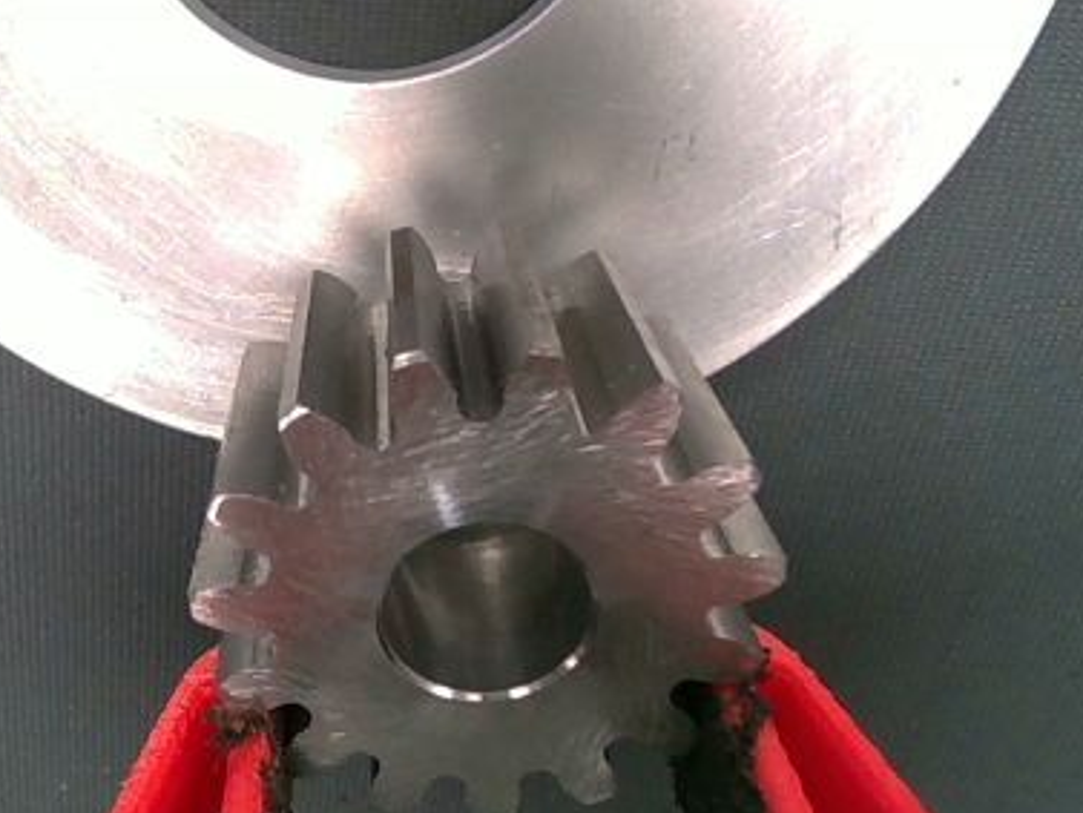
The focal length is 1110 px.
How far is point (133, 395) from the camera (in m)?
0.125
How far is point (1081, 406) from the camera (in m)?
0.130
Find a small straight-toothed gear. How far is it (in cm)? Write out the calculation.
Location: (601, 558)
Opposite edges: (216, 493), (783, 571)
Apparent size = √((783 - 216)² + (571 - 493)²) = 572 px
Physical size ≈ 3.8 cm
Distance from the camera = focal length · physical size / apparent size = 1110 · 3.8 / 572 = 7.4 cm
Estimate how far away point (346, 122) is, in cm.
11.2
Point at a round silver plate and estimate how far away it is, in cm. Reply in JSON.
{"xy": [805, 4], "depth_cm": 10.5}
